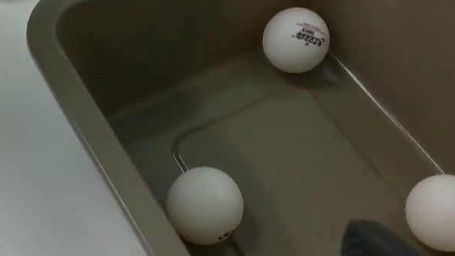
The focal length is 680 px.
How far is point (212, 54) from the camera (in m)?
0.447
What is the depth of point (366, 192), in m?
0.405
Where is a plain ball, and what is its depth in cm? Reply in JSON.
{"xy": [204, 201], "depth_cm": 36.1}
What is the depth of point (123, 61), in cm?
40.8
